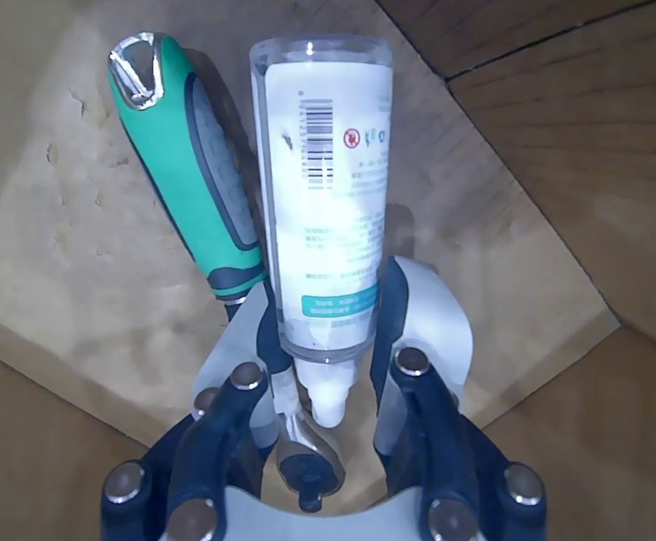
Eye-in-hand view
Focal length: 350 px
Taking depth into account, the surface at (x=486, y=490) and the bottle at (x=328, y=192) are 8.2 cm apart.
The estimated depth of the bottle at (x=328, y=192) from the camera is 10.3 cm.
In this image, the depth of the surface at (x=486, y=490) is roughly 7.0 cm.
